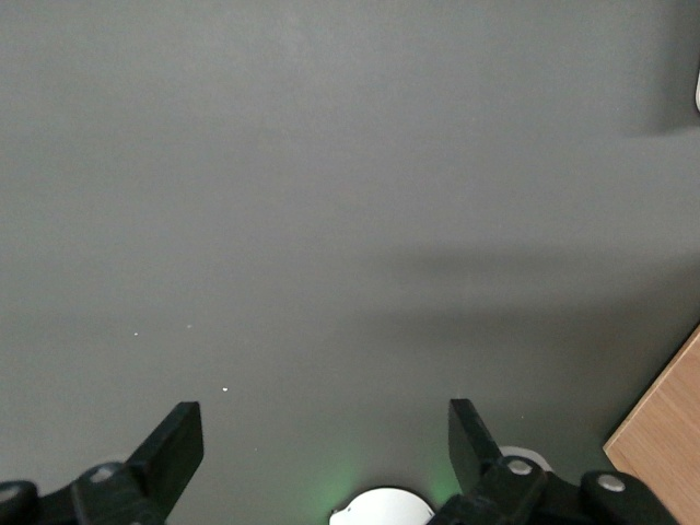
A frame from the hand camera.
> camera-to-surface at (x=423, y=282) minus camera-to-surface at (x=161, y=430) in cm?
42.3 cm.
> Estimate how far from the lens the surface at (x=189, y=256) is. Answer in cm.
56.2 cm.
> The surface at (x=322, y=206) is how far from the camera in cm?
52.8 cm.
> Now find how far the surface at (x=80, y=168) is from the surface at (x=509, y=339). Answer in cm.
59.8 cm.
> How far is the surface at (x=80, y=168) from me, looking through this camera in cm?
53.7 cm.
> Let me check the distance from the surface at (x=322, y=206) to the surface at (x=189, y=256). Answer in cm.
19.2 cm.
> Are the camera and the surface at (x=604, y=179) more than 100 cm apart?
No.
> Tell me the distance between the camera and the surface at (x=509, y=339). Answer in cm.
56.3 cm.
